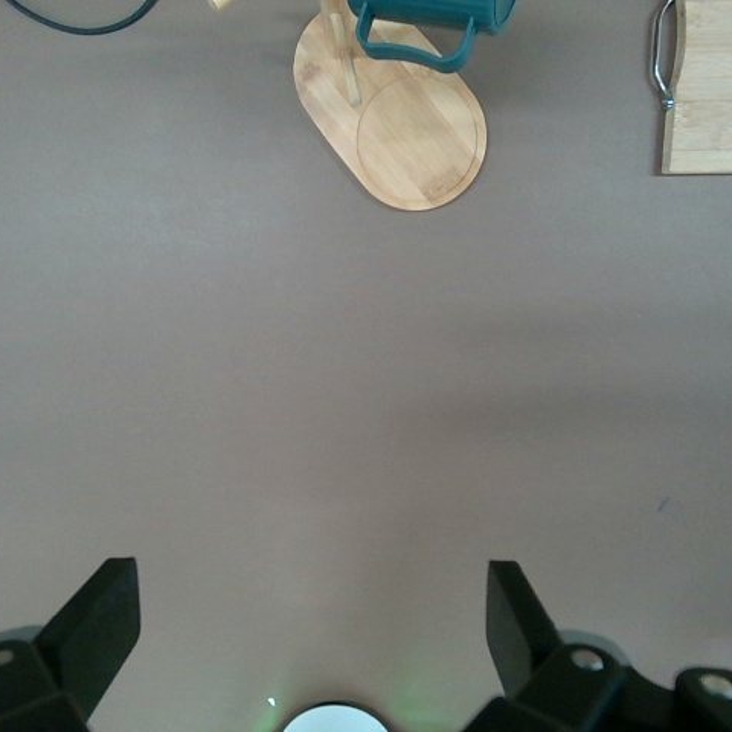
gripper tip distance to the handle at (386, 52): 338 mm
